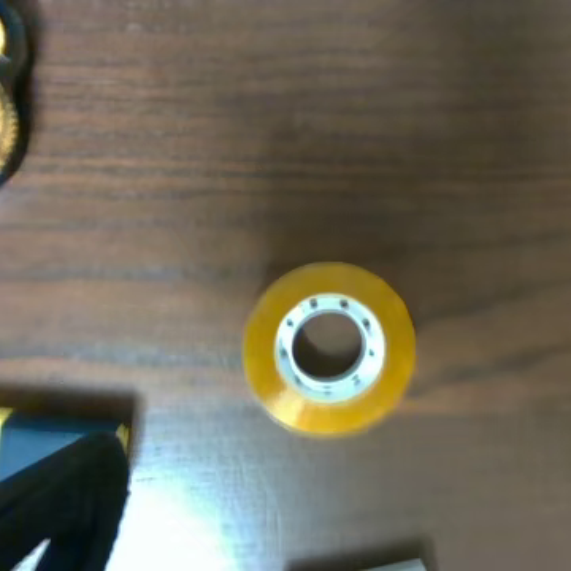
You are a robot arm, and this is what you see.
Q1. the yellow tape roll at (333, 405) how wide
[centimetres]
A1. Close to 5.4 cm.

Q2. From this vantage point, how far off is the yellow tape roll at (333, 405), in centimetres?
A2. Close to 16.4 cm.

